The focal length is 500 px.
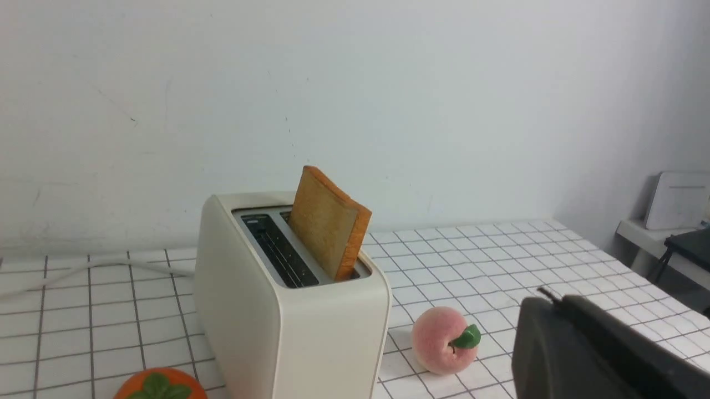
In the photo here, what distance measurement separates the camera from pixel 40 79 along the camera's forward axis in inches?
23.55

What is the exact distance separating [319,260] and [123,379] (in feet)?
0.780

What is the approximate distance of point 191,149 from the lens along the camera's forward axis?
0.709 meters

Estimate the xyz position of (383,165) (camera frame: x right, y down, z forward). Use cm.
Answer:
(4.3, -6.9, 85.7)

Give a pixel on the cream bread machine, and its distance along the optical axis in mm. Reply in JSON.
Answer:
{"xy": [277, 333], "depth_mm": 404}

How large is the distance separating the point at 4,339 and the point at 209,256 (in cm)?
22.5

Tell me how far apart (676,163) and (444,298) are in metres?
0.808

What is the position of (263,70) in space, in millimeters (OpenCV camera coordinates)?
(-133, -189, 700)

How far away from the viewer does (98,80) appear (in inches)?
24.55

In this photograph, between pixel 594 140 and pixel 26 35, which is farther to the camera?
pixel 594 140

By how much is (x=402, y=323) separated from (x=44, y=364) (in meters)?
0.415

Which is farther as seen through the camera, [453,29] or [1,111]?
[453,29]

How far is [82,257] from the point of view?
0.686 meters

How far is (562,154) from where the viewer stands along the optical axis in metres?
1.032

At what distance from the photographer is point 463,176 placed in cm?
94.6

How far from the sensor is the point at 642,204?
4.024ft

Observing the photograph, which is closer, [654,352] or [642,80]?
[654,352]

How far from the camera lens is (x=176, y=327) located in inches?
23.49
